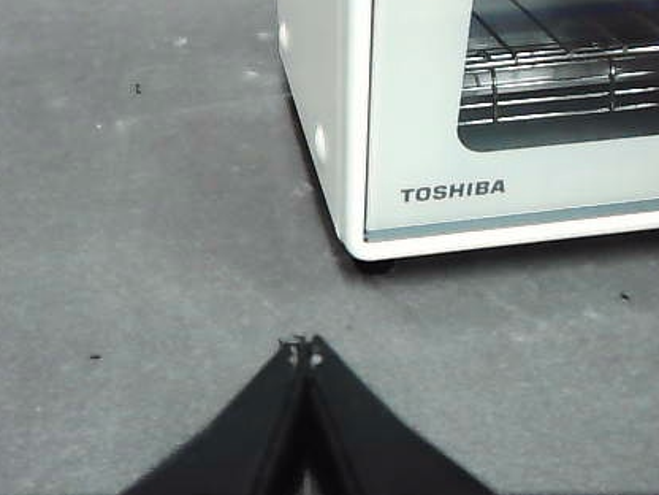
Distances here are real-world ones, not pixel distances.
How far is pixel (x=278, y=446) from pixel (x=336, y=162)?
0.190 metres.
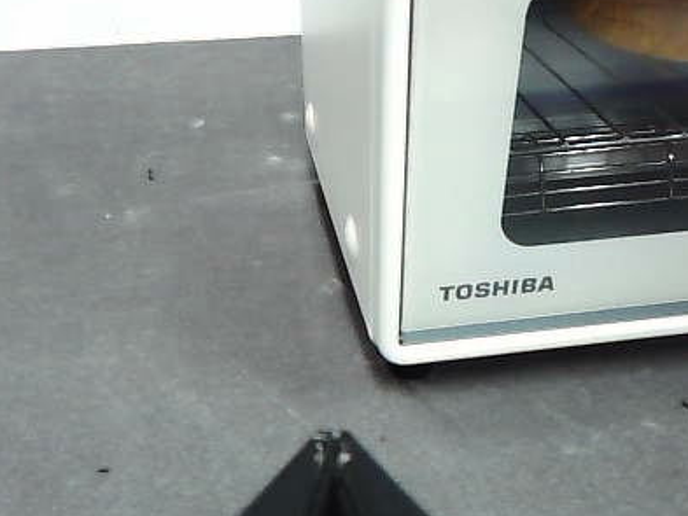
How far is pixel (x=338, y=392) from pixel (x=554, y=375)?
0.086 metres.
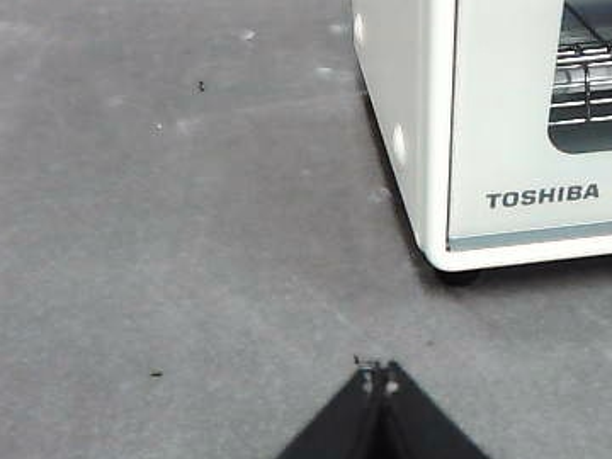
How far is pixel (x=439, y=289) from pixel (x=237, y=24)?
0.310 metres.
